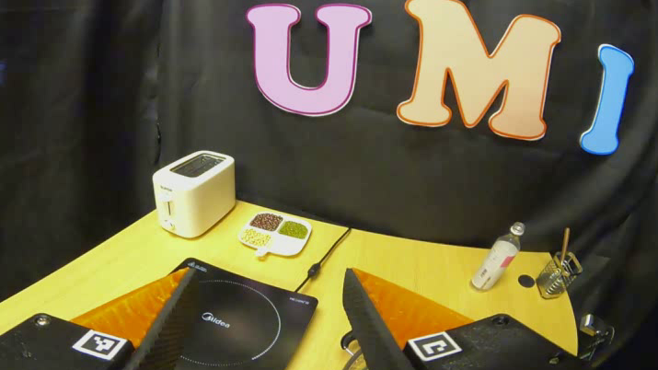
Which is farther away in this picture, the spot at pixel column 487, row 210 or the spot at pixel column 262, row 169?
Answer:
spot at pixel column 262, row 169
Tell me the distance between the spot at pixel column 460, row 292 and the spot at pixel column 262, row 169. In centimeters, please. Just the number.
Answer:
63.7
The spot at pixel column 132, row 135 nearer to the lens than the spot at pixel column 460, row 292? Return a boolean.
Answer:
false
Distance of the spot at pixel column 117, row 98 from the lens? In centimeters, please. Just the number.
Answer:
62.6
Tell me how far into the scene the spot at pixel column 513, row 204 sits, measured from the camera. In centimeters, please. Just the number.
Answer:
67.4
So is the spot at pixel column 240, row 244 further from the camera than 150 cm, would you say? Return a boolean.
Answer:
false
